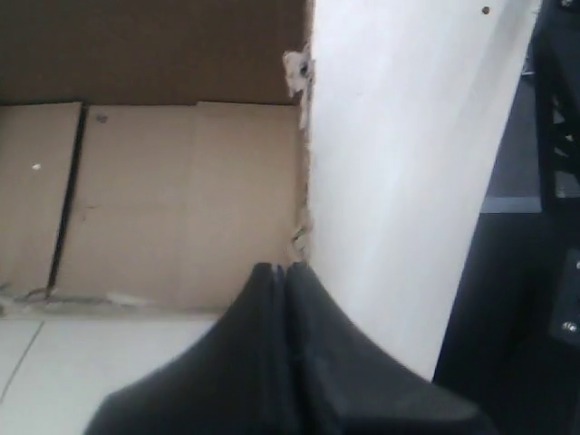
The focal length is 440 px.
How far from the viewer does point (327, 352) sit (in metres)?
0.07

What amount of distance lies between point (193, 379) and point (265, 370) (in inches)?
0.43

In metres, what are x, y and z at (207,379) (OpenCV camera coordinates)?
(-0.011, 0.025, 0.063)

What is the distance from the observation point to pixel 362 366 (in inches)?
2.74

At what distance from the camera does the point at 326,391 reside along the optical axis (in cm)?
6.0

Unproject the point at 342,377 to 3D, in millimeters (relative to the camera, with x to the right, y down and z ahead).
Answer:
(8, 26, 65)

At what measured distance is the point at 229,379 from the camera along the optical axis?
0.207 feet

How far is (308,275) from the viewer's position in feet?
0.36

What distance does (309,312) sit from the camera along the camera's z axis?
3.52 inches

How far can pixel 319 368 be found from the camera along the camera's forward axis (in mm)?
68

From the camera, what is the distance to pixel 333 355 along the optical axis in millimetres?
73

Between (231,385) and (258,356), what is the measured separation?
11 millimetres

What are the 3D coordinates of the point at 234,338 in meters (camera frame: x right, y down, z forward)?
(-0.009, 0.025, 0.078)

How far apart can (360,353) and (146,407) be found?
0.04m

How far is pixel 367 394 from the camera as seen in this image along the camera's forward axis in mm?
60
